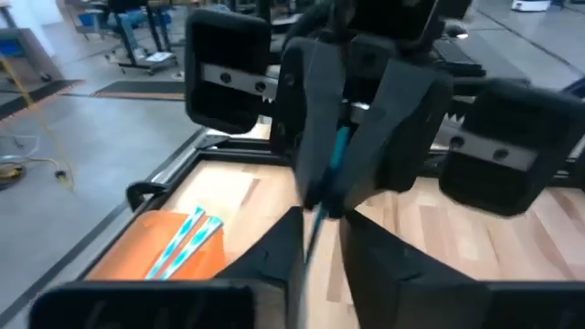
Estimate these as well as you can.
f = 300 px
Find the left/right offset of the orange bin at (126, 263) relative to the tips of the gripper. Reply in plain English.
From here, 23.7 cm to the left.
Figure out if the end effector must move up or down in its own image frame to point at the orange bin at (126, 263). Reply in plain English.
Down.
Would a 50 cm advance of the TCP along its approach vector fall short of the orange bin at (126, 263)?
No
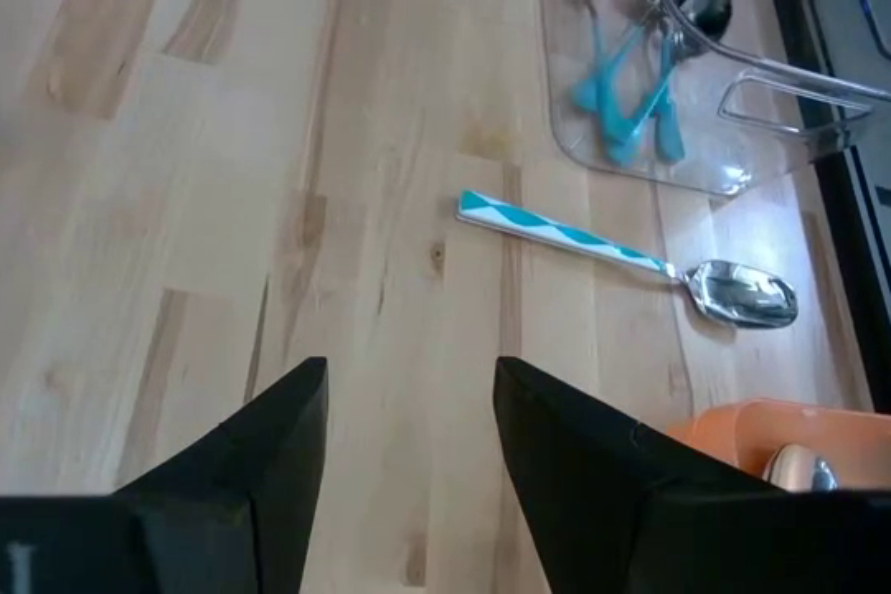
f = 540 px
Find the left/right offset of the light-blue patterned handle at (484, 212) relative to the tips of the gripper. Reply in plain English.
From here, 4.8 cm to the right.
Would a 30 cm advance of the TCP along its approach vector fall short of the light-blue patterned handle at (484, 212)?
No
